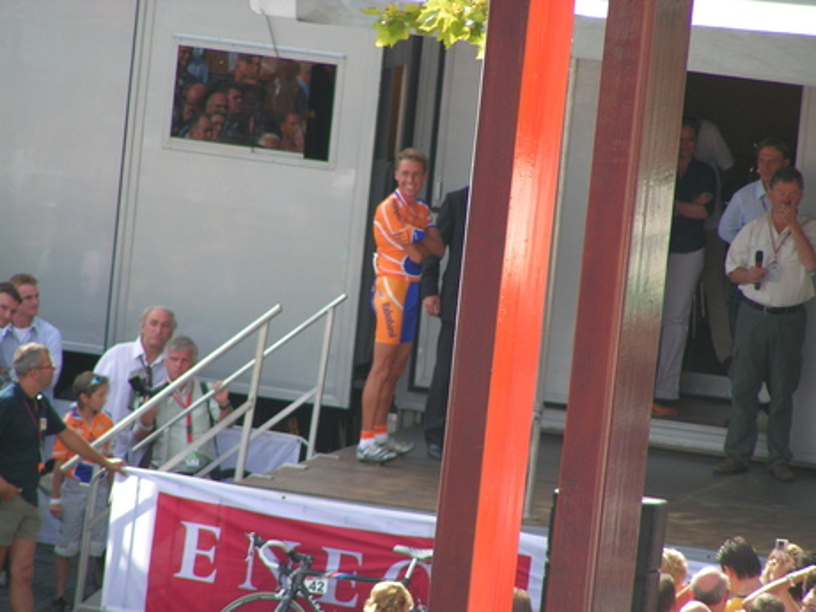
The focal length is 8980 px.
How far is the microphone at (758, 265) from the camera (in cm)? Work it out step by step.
Opposite edges: (759, 249), (758, 289)
True size across the line of sight ≈ 22.8 cm
Size in pixels = √((759 − 758)² + (289 − 249)²) = 40 px
Depth = focal length × true size ÷ size in pixels = 8980 × 22.8 ÷ 40 = 5118.6 cm
